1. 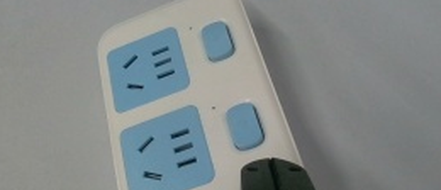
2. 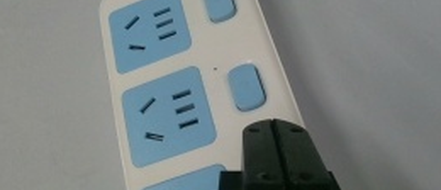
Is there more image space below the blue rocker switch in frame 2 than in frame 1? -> yes
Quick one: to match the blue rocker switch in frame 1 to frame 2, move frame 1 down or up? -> up
